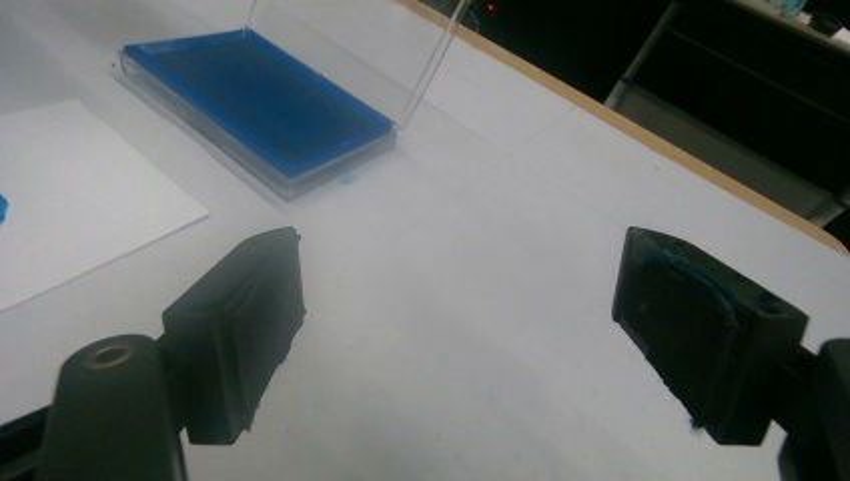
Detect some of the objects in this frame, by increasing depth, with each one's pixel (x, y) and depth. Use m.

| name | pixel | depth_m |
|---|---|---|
| white paper sheet | [79, 197] | 0.180 |
| blue ink pad | [261, 105] | 0.238 |

